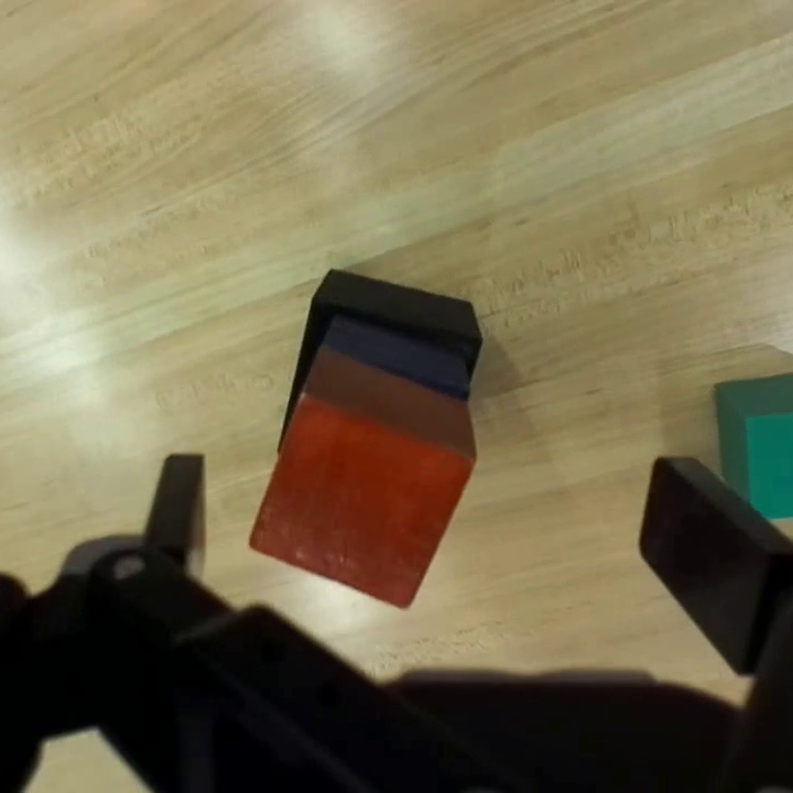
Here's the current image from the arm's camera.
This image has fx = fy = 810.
### Tell me how wide the orange block near column 373, row 466 is. (Unit: cm)
roughly 4.8 centimetres

